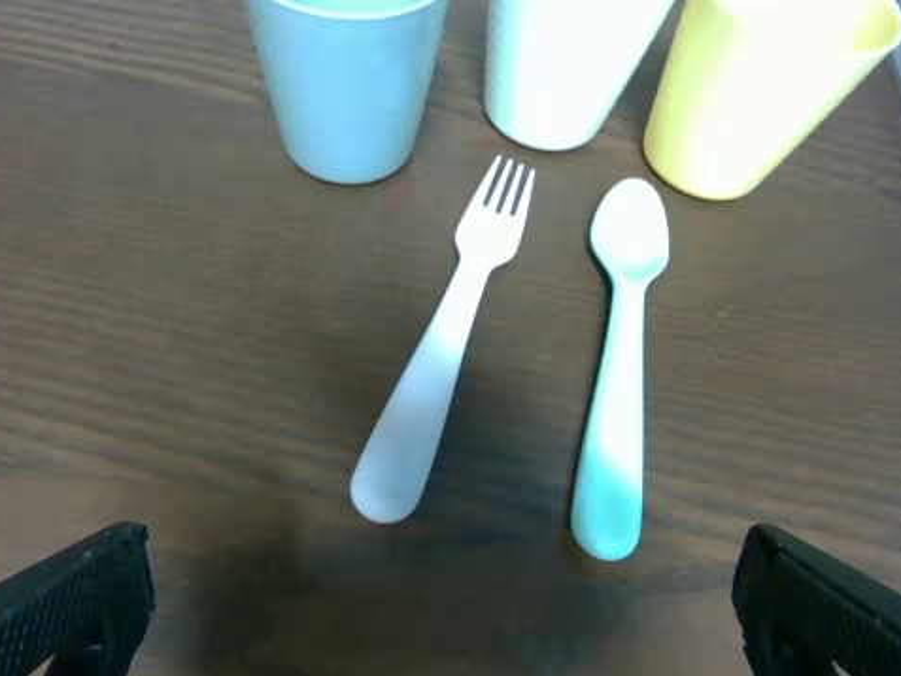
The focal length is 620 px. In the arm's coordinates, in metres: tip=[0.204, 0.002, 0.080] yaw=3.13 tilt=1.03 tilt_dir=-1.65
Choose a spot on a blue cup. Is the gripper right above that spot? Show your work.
Blue cup: pixel (348, 50)
Spot straight below the gripper: (393, 638)
Error right in the image: about -0.026 m
Error up in the image: about 0.162 m
Image right, in the arm's axes = (cos(yaw), sin(yaw)) = (cos(3.13), sin(3.13)) = (-1.000, 0.012)
Image up, in the arm's axes = (-sin(yaw), cos(yaw)) = (-0.012, -1.000)
Move = error right * image right + error up * image up = -0.026 * (-1.000, 0.012) + 0.162 * (-0.012, -1.000) = (0.024, -0.162) m
Target = tip + move = (0.204, 0.002) + (0.024, -0.162) = (0.228, -0.160) m
Length of the move = sqrt(0.024^2 + (-0.162)^2) = 0.164 m
Lined up (within 0.02 m)? 0.164 >= 0.02, so no
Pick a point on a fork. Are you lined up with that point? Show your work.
Fork: pixel (390, 474)
Spot straight below the gripper: (393, 638)
Error right in the image: about -0.004 m
Error up in the image: about 0.046 m
Image right, in the arm's axes = (cos(yaw), sin(yaw)) = (cos(3.13), sin(3.13)) = (-1.000, 0.012)
Image up, in the arm's axes = (-sin(yaw), cos(yaw)) = (-0.012, -1.000)
Move = error right * image right + error up * image up = -0.004 * (-1.000, 0.012) + 0.046 * (-0.012, -1.000) = (0.003, -0.046) m
Target = tip + move = (0.204, 0.002) + (0.003, -0.046) = (0.207, -0.044) m
Length of the move = sqrt(0.003^2 + (-0.046)^2) = 0.046 m
Lined up (within 0.02 m)? 0.046 >= 0.02, so no
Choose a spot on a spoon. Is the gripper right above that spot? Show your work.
Spoon: pixel (629, 233)
Spot straight below the gripper: (393, 638)
Error right in the image: about 0.091 m
Error up in the image: about 0.152 m
Image right, in the arm's axes = (cos(yaw), sin(yaw)) = (cos(3.13), sin(3.13)) = (-1.000, 0.012)
Image up, in the arm's axes = (-sin(yaw), cos(yaw)) = (-0.012, -1.000)
Move = error right * image right + error up * image up = 0.091 * (-1.000, 0.012) + 0.152 * (-0.012, -1.000) = (-0.093, -0.151) m
Target = tip + move = (0.204, 0.002) + (-0.093, -0.151) = (0.111, -0.149) m
Length of the move = sqrt((-0.093)^2 + (-0.151)^2) = 0.177 m
Lined up (within 0.02 m)? 0.177 >= 0.02, so no
